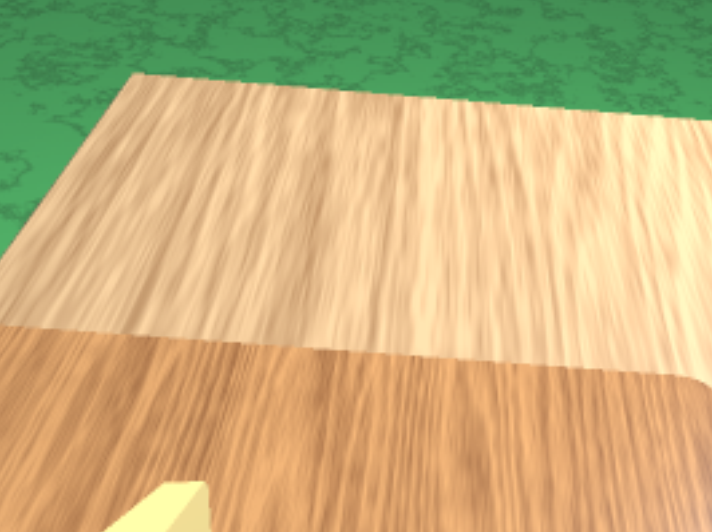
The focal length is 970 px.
lens-to-pixel <41, 348> distance (centimeters) = 37
pixel <186, 113> depth (centimeters) = 52
deeper of pixel <145, 54> and pixel <493, 135> = pixel <145, 54>
pixel <188, 332> vs pixel <477, 191> nearer camera = pixel <188, 332>
pixel <207, 375> z distance from camera (centimeters) = 35
spatial distance pixel <41, 348> to pixel <145, 54> (centimeters) = 263
